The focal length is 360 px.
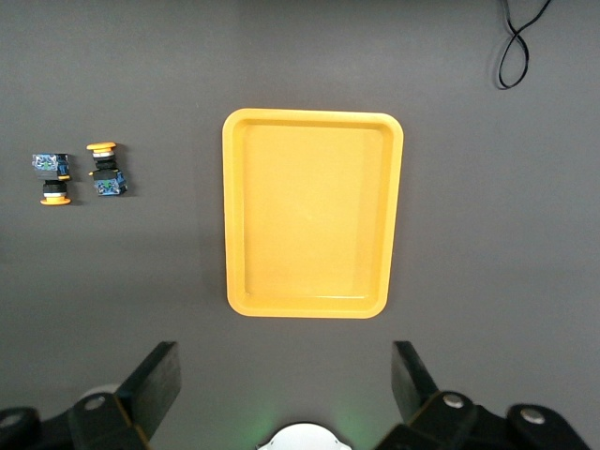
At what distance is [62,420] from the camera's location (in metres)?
0.105

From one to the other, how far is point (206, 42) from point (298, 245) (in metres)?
0.336

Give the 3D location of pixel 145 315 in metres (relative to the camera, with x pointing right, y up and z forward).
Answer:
(-0.279, -0.158, 0.641)

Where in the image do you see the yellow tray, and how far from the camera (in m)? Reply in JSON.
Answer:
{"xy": [314, 210], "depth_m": 0.588}

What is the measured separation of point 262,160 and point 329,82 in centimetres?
15.4

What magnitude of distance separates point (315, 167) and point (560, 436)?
0.504m

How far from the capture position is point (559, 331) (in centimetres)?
65.7

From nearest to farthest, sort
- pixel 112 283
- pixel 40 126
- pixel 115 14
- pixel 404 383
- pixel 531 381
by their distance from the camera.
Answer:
1. pixel 404 383
2. pixel 115 14
3. pixel 40 126
4. pixel 112 283
5. pixel 531 381

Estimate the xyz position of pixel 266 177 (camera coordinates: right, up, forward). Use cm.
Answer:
(-5.6, 7.7, 57.2)

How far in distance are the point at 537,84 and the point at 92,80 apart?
66.7 centimetres

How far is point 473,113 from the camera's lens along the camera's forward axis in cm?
55.2

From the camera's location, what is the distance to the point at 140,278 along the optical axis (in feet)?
2.041

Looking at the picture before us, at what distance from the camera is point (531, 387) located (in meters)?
0.691

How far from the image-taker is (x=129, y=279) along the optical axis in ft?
2.043

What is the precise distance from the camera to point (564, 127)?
558 millimetres

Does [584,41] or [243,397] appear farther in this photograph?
[243,397]

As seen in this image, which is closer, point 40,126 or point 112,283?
point 40,126

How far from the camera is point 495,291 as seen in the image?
0.634 meters
